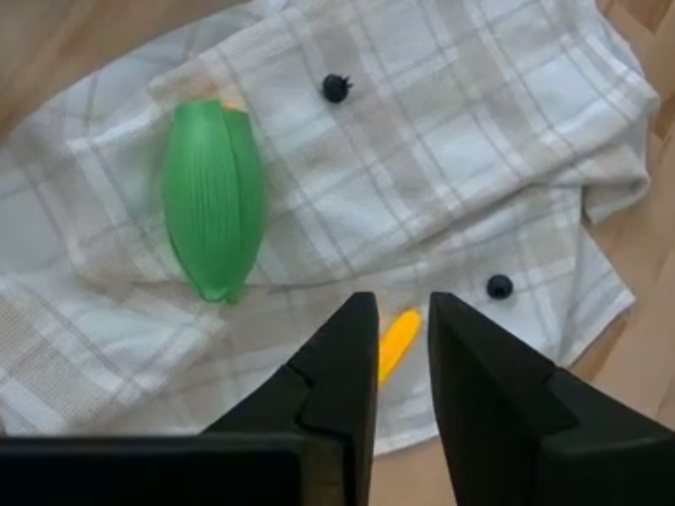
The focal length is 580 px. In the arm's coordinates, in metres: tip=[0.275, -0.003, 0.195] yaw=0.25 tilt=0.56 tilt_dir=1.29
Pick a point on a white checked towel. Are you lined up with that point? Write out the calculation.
White checked towel: at (436, 176)
Going straight down, the gripper lands at: (264, 304)
Error right in the picture ≈ 0.095 m
Error up in the picture ≈ 0.072 m
Picture right, in the arm's axes = (cos(yaw), sin(yaw)) = (cos(0.25), sin(0.25)) = (0.969, 0.247)
Picture up, in the arm's axes = (-sin(yaw), cos(yaw)) = (-0.247, 0.969)
Move = error right × picture right + error up × picture up = 0.095 × (0.969, 0.247) + 0.072 × (-0.247, 0.969) = (0.074, 0.093) m
Goal = tip + move = (0.275, -0.003) + (0.074, 0.093) = (0.349, 0.090) m
Distance to move = √(0.074² + 0.093²) = 0.119 m
Lined up (within 0.02 m)? 0.119 ≥ 0.02, so no
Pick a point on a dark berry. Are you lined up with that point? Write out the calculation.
Dark berry: at (333, 87)
Going straight down, the gripper lands at: (264, 304)
Error right in the picture ≈ 0.031 m
Error up in the picture ≈ 0.112 m
Picture right, in the arm's axes = (cos(yaw), sin(yaw)) = (cos(0.25), sin(0.25)) = (0.969, 0.247)
Picture up, in the arm's axes = (-sin(yaw), cos(yaw)) = (-0.247, 0.969)
Move = error right × picture right + error up × picture up = 0.031 × (0.969, 0.247) + 0.112 × (-0.247, 0.969) = (0.002, 0.116) m
Goal = tip + move = (0.275, -0.003) + (0.002, 0.116) = (0.277, 0.113) m
Distance to move = √(0.002² + 0.116²) = 0.116 m
Lined up (within 0.02 m)? 0.116 ≥ 0.02, so no
